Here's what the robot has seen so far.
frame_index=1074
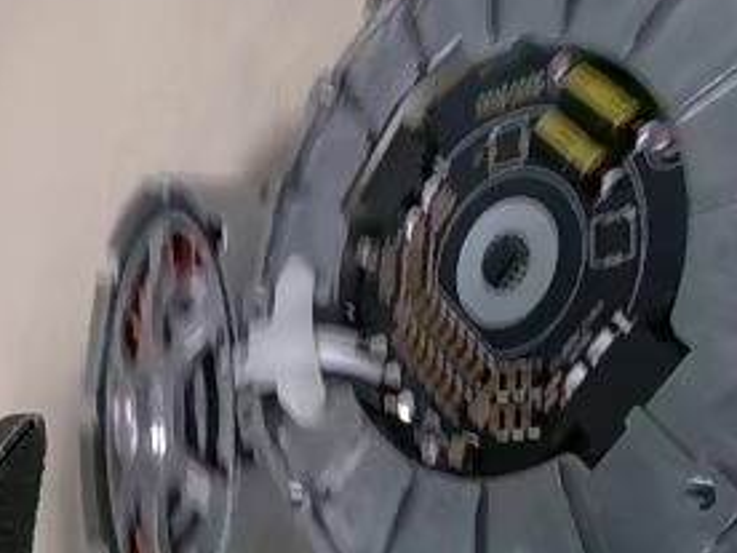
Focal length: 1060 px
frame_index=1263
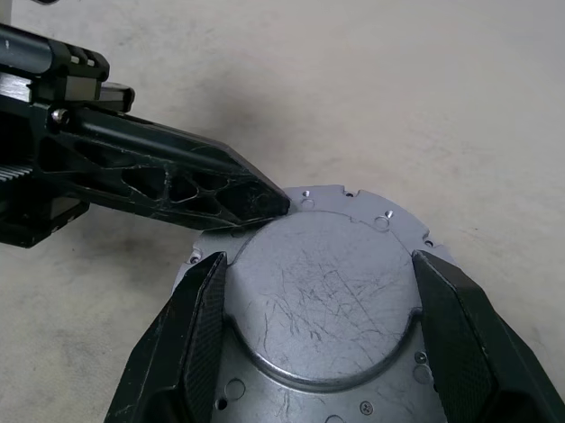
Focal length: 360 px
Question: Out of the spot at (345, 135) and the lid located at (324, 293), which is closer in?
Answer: the lid located at (324, 293)

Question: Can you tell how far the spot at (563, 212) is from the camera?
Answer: ~14.9 centimetres

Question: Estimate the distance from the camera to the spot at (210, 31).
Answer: ~25.1 centimetres

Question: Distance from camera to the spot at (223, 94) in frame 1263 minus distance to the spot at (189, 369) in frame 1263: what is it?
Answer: ~14.5 centimetres

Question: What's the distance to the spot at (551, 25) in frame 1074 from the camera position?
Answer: ~11.2 centimetres

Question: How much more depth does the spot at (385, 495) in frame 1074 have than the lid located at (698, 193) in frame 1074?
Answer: ~2.5 centimetres

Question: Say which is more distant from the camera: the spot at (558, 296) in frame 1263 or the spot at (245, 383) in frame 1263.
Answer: the spot at (558, 296) in frame 1263

